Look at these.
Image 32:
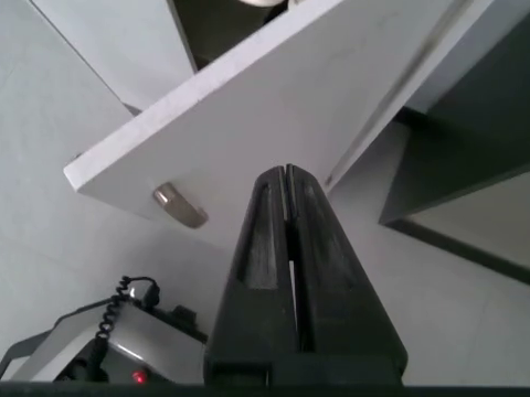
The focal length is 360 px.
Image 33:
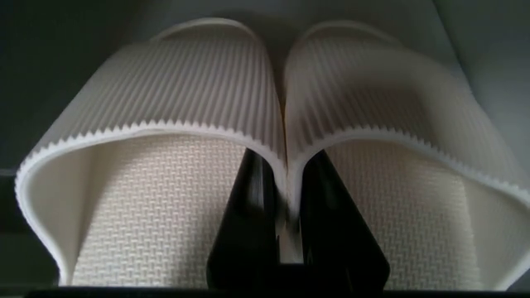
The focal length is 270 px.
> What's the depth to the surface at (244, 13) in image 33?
27.5 centimeters.
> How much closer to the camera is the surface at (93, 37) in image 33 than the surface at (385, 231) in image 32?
75.9 centimeters.
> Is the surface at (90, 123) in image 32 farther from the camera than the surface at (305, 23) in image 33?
Yes.
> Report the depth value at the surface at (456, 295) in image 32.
97.4 centimeters.
